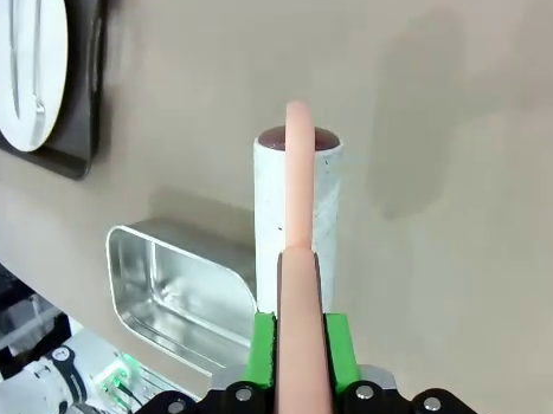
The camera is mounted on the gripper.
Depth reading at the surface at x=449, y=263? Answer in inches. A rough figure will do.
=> 12 in
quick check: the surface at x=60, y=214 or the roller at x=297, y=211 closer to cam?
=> the roller at x=297, y=211
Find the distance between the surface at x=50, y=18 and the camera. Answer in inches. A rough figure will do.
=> 17 in
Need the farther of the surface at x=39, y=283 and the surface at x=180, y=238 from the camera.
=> the surface at x=39, y=283
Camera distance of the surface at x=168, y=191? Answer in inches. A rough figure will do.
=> 17 in
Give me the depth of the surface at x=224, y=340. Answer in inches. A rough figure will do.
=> 17 in
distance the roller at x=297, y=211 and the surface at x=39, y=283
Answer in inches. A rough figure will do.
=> 26 in
